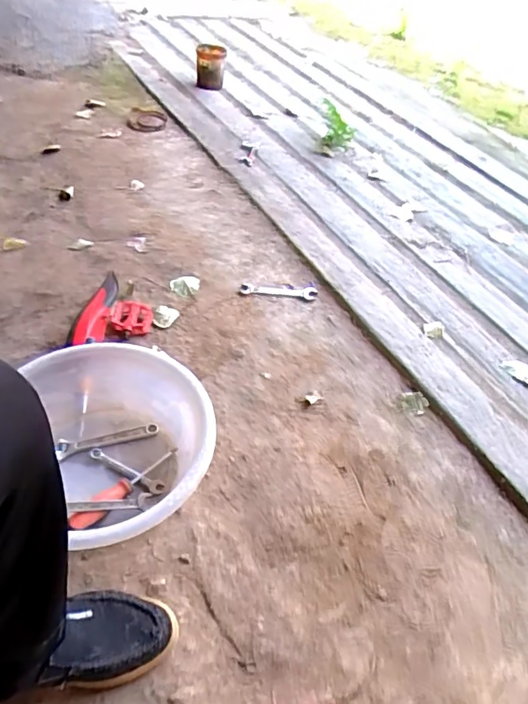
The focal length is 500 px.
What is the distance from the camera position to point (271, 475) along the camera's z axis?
0.838 metres

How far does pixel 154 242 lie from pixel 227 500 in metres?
0.733

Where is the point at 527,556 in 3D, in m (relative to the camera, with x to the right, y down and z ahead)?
(0.412, 0.319, 0.781)

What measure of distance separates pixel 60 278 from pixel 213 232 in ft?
1.319

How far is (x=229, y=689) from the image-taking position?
0.627 metres

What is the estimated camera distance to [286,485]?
82.4cm

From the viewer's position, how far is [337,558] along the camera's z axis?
0.753m

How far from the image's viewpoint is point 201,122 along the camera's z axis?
5.740ft

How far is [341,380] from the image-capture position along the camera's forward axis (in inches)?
39.27

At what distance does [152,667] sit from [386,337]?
72.7 cm

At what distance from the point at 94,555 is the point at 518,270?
1.135m

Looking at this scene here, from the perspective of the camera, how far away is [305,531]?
777mm

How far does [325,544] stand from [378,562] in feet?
0.270

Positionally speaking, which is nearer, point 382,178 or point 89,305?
point 89,305

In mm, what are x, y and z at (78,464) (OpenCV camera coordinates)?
(-303, 184, 816)

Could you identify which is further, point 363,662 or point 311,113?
point 311,113

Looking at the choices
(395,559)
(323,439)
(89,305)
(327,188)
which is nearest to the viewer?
(395,559)

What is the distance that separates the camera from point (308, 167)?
1.459 meters

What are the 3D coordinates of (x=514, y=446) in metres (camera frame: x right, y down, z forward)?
(0.447, 0.169, 0.891)

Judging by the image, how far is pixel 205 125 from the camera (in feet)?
5.715

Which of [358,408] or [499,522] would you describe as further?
[358,408]

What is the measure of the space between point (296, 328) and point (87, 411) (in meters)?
0.459

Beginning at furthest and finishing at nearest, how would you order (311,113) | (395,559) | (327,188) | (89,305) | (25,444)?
(311,113) → (327,188) → (89,305) → (395,559) → (25,444)
